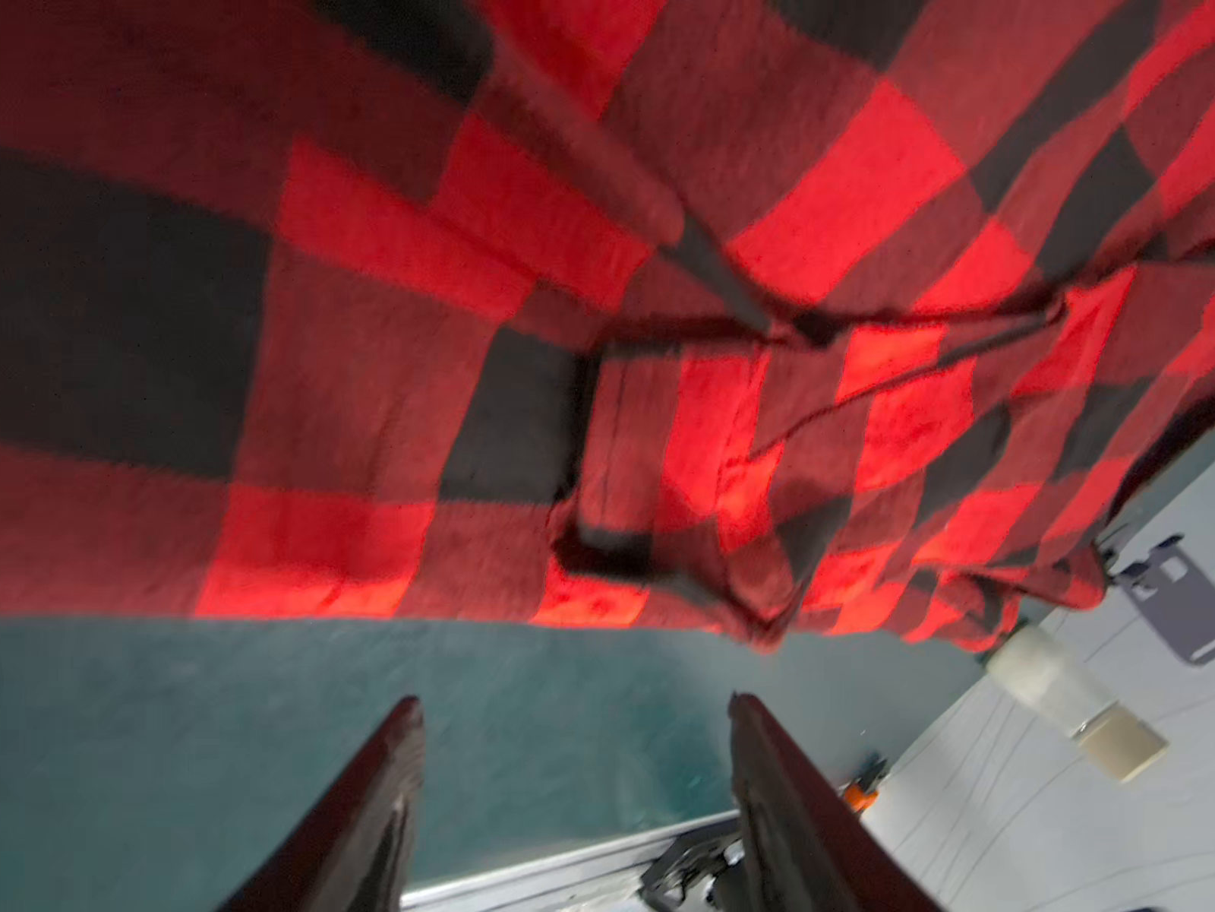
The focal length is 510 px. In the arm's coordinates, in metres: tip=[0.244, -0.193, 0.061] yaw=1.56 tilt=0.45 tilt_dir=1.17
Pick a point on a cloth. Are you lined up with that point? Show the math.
Cloth: at (733, 318)
Spot straight below the gripper: (508, 582)
Error right in the picture ~ 0.053 m
Error up in the picture ~ 0.054 m
Picture right, in the arm's axes = (cos(yaw), sin(yaw)) = (cos(1.56), sin(1.56)) = (0.011, 1.000)
Picture up, in the arm's axes = (-sin(yaw), cos(yaw)) = (-1.000, 0.011)
Move = error right * picture right + error up * picture up = 0.053 * (0.011, 1.000) + 0.054 * (-1.000, 0.011) = (-0.053, 0.054) m
Target = tip + move = (0.244, -0.193) + (-0.053, 0.054) = (0.191, -0.139) m
Length of the move = sqrt((-0.053)**2 + 0.054**2) = 0.076 m
Lined up (within 0.02 m)? 0.076 >= 0.02, so no
